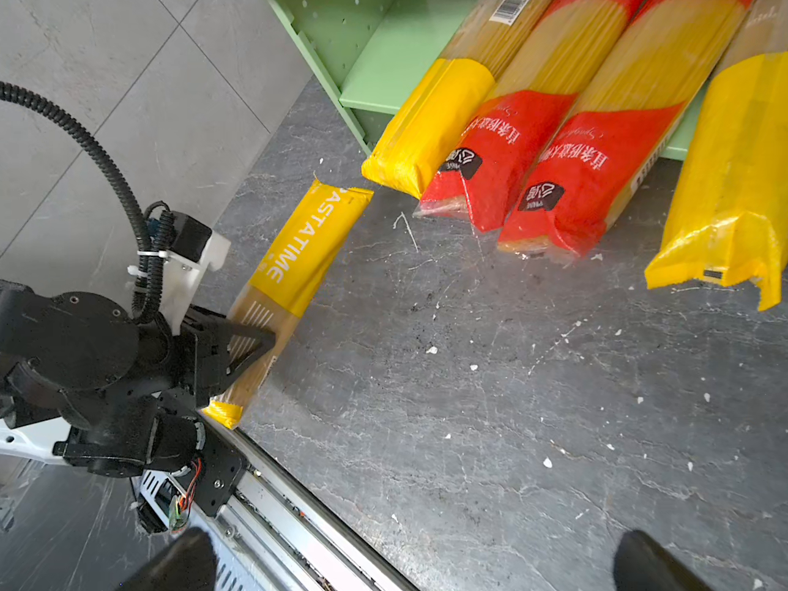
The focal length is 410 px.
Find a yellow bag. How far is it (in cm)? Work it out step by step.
Pixel: (272, 303)
Endpoints: (250, 280), (304, 312)
Size in pixels = √((304 − 250)² + (312 − 280)²) = 63 px
Actual size ≈ 6.4 cm
Distance = focal length × actual size / size in pixels = 410 × 6.4 / 63 = 41.7 cm
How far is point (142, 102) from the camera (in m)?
0.635
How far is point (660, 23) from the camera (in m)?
0.310
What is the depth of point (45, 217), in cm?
59.1
